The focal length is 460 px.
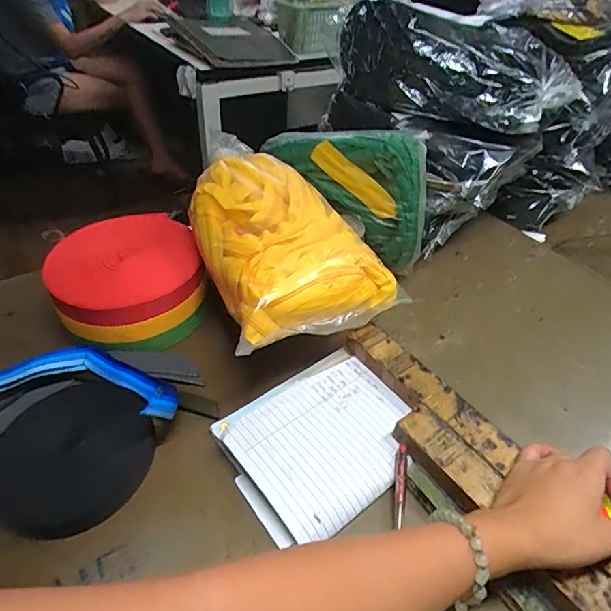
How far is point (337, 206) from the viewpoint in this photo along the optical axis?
598 millimetres

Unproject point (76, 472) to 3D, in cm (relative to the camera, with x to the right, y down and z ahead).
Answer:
(-20.6, 15.1, 41.1)

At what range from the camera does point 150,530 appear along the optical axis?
0.40 m

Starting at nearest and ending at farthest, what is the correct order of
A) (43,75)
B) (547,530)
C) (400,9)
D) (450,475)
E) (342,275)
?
1. (547,530)
2. (450,475)
3. (342,275)
4. (400,9)
5. (43,75)

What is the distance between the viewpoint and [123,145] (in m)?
2.56

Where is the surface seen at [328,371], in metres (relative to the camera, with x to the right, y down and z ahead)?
(0.025, 0.072, 0.499)

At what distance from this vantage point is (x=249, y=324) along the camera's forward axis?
40.9cm

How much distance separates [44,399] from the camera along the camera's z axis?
0.46m

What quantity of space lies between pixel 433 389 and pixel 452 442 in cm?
5.8

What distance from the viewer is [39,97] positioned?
2.18 metres

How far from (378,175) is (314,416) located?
291 millimetres

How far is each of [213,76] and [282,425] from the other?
1114 mm

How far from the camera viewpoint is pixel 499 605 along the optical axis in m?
0.35

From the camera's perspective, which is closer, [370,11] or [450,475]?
[450,475]

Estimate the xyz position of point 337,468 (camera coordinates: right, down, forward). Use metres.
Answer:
(0.030, 0.149, 0.415)

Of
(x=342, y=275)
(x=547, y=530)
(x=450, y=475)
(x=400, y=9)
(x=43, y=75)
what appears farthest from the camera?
(x=43, y=75)

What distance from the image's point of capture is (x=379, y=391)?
1.574ft

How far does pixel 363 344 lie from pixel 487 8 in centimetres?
66.5

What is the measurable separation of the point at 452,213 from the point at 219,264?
0.34 metres

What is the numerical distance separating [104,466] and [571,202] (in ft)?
2.61

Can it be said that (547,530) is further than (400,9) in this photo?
No

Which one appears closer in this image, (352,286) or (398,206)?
(352,286)

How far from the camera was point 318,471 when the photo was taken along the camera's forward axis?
1.344 feet
